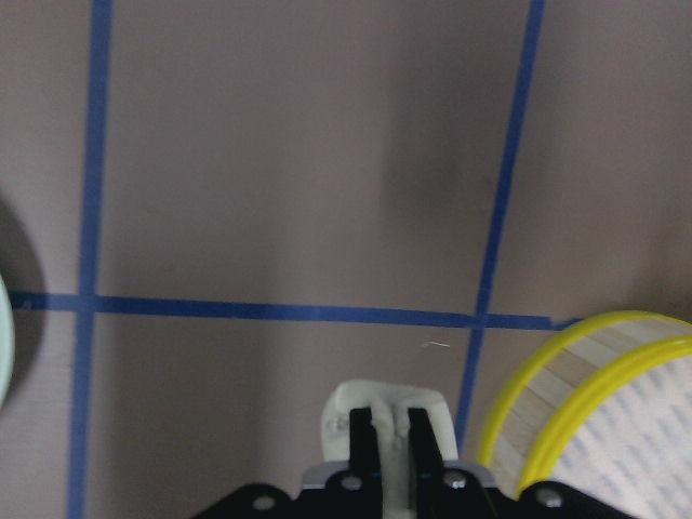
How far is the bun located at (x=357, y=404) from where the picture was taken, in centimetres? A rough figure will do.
Its depth is about 16 cm.
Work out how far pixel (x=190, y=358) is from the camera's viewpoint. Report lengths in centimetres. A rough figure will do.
Estimated at 30 cm.
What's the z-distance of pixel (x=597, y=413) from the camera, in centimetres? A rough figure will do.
34 cm or so.
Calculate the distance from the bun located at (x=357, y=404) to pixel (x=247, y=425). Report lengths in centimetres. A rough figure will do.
Just about 18 cm.
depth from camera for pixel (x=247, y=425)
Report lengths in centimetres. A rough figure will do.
That's 31 cm.
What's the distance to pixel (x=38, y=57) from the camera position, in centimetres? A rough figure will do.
25 cm or so.
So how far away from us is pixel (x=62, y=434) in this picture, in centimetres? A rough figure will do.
29 cm.
